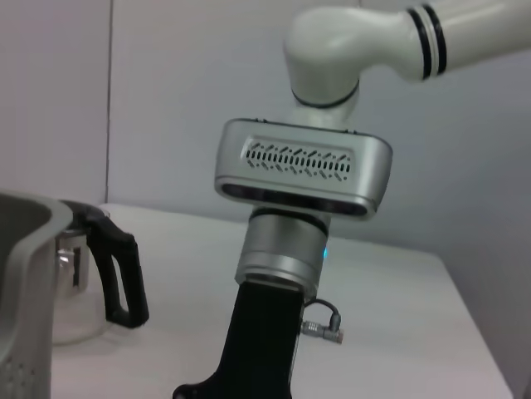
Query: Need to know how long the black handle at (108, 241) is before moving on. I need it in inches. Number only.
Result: 4
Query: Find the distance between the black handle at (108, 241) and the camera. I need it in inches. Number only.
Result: 18
